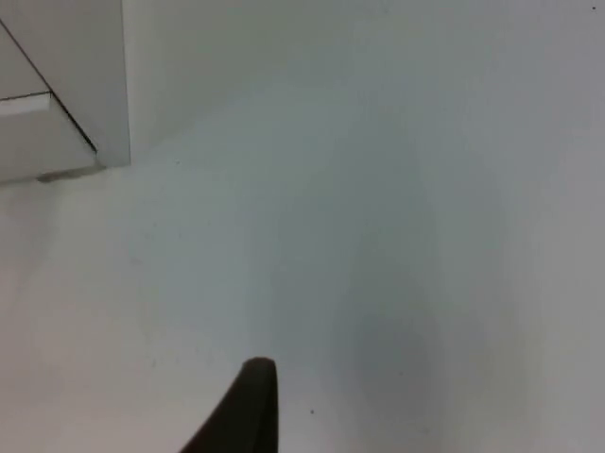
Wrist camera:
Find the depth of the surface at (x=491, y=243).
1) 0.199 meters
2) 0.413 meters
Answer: 2) 0.413 meters
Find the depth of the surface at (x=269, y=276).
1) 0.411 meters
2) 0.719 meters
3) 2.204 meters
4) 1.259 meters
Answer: 1) 0.411 meters
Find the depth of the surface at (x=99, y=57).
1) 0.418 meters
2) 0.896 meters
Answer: 1) 0.418 meters
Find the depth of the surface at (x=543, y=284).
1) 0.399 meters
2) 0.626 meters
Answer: 1) 0.399 meters
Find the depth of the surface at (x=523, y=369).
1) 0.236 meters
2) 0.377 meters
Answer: 2) 0.377 meters
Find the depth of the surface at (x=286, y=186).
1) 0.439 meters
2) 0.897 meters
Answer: 1) 0.439 meters
